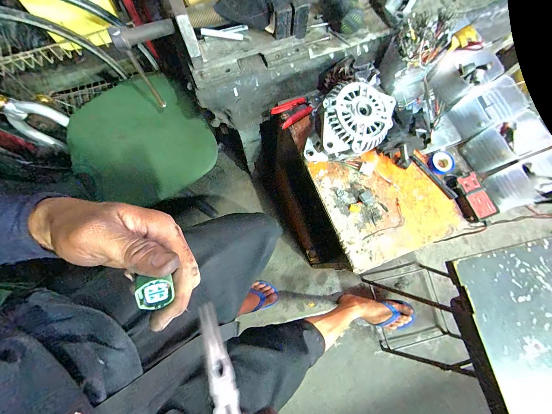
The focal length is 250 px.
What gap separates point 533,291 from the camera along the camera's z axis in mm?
499

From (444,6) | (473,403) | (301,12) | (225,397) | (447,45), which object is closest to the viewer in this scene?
(225,397)

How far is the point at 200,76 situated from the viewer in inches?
20.31

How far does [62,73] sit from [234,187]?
32.37 inches

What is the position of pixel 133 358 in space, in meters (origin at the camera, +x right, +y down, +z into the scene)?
(-0.180, 0.192, 0.310)

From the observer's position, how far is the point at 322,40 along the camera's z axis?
22.16 inches

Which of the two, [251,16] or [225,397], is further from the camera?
[251,16]

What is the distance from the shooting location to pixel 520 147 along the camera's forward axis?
0.545m

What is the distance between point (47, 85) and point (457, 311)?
1606 millimetres

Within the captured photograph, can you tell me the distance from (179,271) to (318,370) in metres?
1.000

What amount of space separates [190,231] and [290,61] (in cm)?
42.2

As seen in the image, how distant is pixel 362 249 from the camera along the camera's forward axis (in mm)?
526

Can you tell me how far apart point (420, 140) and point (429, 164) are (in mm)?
107

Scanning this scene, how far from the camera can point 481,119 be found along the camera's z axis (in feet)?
1.811

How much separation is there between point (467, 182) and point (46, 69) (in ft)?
4.837

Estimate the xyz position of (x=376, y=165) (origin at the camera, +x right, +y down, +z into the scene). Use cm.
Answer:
(24.0, -10.0, 58.5)

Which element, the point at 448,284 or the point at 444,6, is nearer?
the point at 444,6

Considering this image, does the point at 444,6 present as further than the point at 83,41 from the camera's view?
No

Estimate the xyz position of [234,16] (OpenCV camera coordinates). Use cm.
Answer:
(-8.4, -38.2, 49.4)

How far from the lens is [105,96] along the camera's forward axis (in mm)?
785

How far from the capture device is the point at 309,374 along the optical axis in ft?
3.135

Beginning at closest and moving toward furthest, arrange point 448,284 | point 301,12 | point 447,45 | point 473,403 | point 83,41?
point 301,12 → point 447,45 → point 83,41 → point 473,403 → point 448,284

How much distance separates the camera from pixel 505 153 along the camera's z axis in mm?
529
